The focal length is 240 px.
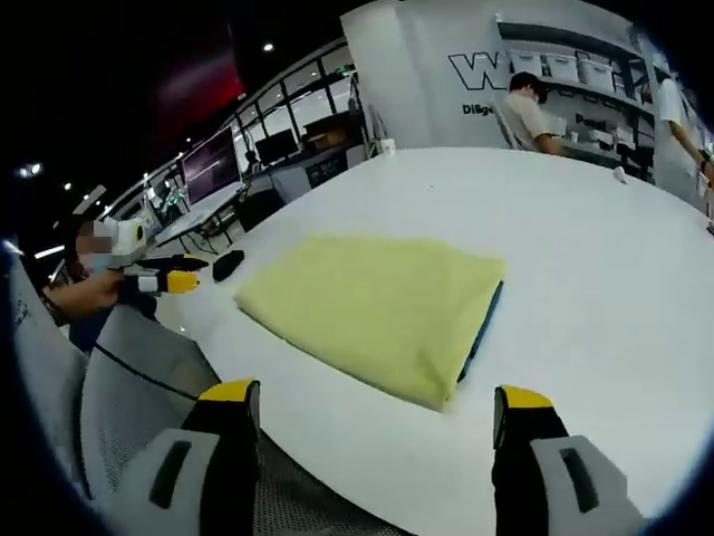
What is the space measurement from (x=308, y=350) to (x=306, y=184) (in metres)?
2.23

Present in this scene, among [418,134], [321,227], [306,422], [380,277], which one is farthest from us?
[418,134]

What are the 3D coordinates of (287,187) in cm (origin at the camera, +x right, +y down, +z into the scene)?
(-87.7, -95.6, 229.0)

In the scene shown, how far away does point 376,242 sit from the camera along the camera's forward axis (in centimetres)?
39.1

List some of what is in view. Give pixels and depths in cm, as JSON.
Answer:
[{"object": "garment", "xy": [374, 307], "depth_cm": 28.0}, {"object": "template", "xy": [485, 326], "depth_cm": 22.1}]

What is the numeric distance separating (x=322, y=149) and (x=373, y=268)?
2.38 metres

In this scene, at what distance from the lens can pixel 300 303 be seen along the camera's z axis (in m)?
0.32

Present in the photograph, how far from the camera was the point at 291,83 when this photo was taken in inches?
116.81

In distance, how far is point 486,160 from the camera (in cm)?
70.0

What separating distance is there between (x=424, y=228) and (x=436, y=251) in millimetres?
84

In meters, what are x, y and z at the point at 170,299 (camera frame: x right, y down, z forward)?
(-0.541, 0.063, 0.469)

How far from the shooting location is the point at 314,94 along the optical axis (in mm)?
2987

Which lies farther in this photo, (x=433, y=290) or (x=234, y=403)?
(x=433, y=290)

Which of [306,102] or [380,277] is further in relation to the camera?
[306,102]

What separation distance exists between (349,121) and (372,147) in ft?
1.42

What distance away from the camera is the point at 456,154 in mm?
824

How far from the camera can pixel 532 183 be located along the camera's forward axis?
0.48 m

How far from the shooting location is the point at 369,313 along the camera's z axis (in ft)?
0.90
